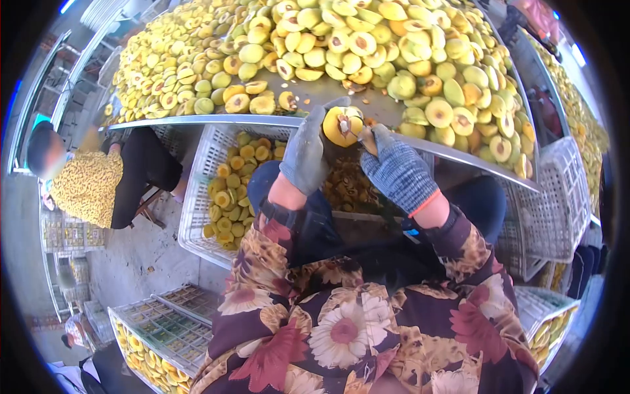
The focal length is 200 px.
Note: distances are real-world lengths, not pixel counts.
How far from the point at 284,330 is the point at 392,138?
0.281 m

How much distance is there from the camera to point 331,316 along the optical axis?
0.219 metres

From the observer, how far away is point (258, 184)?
1.276 ft

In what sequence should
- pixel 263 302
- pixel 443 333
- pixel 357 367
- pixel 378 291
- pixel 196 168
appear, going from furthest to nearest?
pixel 196 168
pixel 263 302
pixel 378 291
pixel 443 333
pixel 357 367

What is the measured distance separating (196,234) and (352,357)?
2.427 ft

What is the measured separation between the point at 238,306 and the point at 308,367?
0.449 feet

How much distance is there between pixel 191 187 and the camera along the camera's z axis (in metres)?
0.641

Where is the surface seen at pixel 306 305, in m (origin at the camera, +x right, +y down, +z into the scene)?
(-0.002, 0.157, 0.267)

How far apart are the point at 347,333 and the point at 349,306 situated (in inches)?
1.66

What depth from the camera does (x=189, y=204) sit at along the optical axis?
64.1cm

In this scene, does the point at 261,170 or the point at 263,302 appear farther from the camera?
the point at 261,170

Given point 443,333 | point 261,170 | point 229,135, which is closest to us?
point 443,333

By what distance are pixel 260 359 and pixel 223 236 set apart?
0.638 m

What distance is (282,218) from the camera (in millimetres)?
294

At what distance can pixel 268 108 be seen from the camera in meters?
0.430

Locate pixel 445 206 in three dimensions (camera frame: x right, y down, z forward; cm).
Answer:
(19.1, 1.0, 23.3)

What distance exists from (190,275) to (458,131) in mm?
1260

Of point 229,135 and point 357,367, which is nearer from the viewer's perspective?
point 357,367

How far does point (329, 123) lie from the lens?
0.936 ft

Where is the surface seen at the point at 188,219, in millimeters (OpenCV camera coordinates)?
(-440, 76, 651)

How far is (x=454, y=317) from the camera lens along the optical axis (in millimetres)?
169

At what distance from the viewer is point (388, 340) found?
161 millimetres
